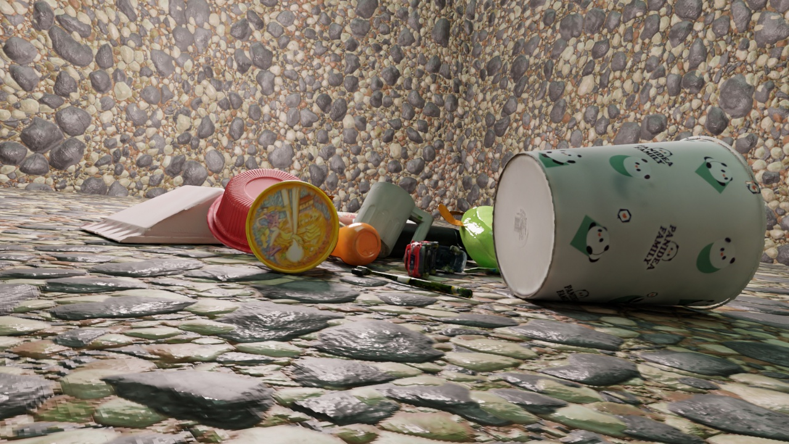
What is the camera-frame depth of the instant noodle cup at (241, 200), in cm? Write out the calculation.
Edges: (276, 169), (226, 246)
Real size across the line of sight ~ 15.1 cm
Apparent size = sqrt((276 - 226)**2 + (246 - 169)**2) = 92 px
Focal length ~ 570 px
Distance = focal length * real size / apparent size = 570 * 15.1 / 92 = 93.6 cm
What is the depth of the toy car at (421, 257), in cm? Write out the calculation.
Edges: (421, 241), (421, 278)
Real size across the line of sight ~ 5.5 cm
Apparent size = 278 - 241 = 37 px
Distance = focal length * real size / apparent size = 570 * 5.5 / 37 = 84.7 cm
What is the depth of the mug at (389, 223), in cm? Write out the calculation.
Edges: (370, 188), (424, 240)
Real size across the line of sight ~ 12.7 cm
Apparent size = sqrt((424 - 370)**2 + (240 - 188)**2) = 75 px
Distance = focal length * real size / apparent size = 570 * 12.7 / 75 = 96.5 cm
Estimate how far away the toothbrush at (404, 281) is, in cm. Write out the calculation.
Edges: (352, 269), (472, 294)
Real size across the line of sight ~ 15.5 cm
Apparent size = sqrt((472 - 352)**2 + (294 - 269)**2) = 123 px
Distance = focal length * real size / apparent size = 570 * 15.5 / 123 = 71.8 cm
